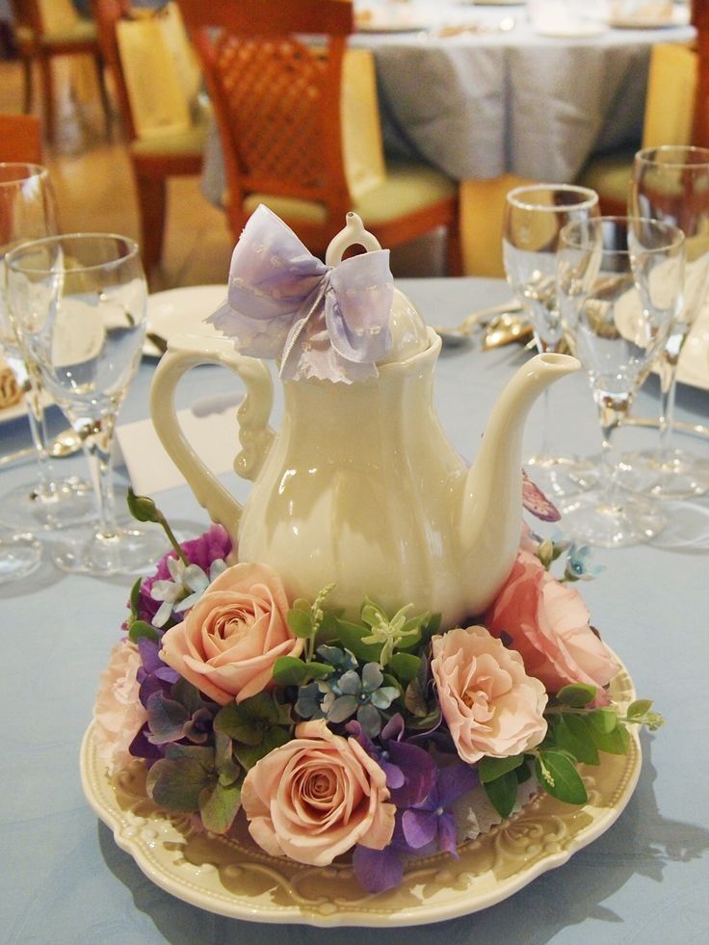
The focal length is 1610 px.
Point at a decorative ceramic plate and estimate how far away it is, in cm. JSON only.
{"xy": [335, 886], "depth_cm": 76.1}
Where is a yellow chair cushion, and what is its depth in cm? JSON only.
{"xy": [373, 202], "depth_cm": 283.9}
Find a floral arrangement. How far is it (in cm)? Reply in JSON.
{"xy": [356, 707], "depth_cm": 77.2}
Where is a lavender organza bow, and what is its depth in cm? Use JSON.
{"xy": [305, 304], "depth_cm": 78.6}
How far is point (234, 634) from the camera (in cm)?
78.7
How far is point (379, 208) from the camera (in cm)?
282.0
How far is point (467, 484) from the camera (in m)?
0.82
